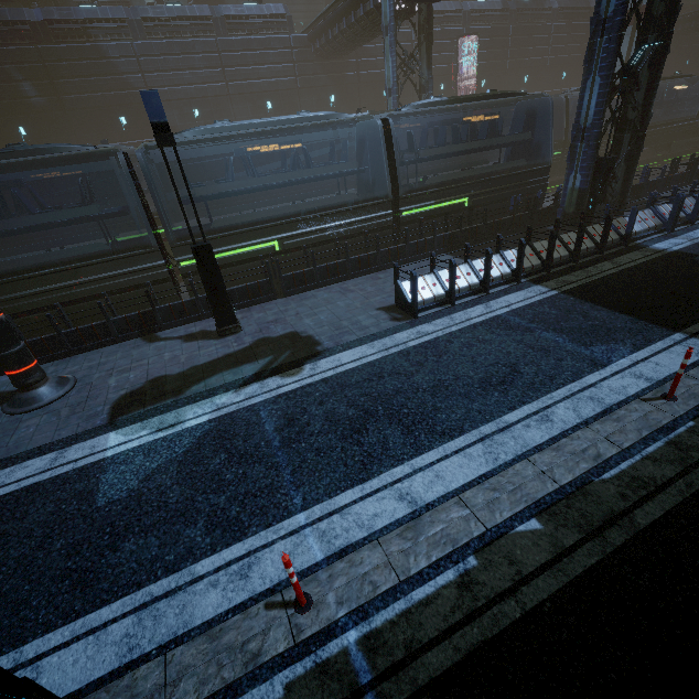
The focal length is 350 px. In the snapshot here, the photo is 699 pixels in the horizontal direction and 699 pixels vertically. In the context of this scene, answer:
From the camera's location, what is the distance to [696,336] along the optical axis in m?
7.20

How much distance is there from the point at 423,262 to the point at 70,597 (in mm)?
12323

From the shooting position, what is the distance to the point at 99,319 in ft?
36.7

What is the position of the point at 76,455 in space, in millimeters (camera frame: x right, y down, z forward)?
(-4949, 1928, 6420)

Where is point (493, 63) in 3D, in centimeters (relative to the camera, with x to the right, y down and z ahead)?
(1528, -3039, 3732)

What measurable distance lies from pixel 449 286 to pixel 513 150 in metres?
12.3

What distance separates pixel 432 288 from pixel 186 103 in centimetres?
3039

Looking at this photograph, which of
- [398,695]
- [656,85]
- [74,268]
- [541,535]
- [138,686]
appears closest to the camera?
[398,695]

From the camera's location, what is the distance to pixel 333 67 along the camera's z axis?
31483 mm

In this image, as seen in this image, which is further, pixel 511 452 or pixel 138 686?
pixel 511 452

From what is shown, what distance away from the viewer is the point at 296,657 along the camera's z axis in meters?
3.55

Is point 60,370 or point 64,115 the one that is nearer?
point 60,370

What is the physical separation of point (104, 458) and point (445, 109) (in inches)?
1731

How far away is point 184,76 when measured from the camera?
27.6 m

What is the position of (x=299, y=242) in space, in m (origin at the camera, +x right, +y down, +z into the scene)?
(-1.80, -3.85, 12.63)

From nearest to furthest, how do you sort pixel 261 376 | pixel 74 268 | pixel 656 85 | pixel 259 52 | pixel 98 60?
pixel 261 376 < pixel 74 268 < pixel 656 85 < pixel 98 60 < pixel 259 52

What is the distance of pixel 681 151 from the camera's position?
30.8 m

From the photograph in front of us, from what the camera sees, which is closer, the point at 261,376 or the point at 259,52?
the point at 261,376

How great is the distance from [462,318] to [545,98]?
42.1ft

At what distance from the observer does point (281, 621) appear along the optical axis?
3.80 metres

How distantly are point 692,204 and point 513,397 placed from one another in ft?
45.6

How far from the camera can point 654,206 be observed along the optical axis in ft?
42.1

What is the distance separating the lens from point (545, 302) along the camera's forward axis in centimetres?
924
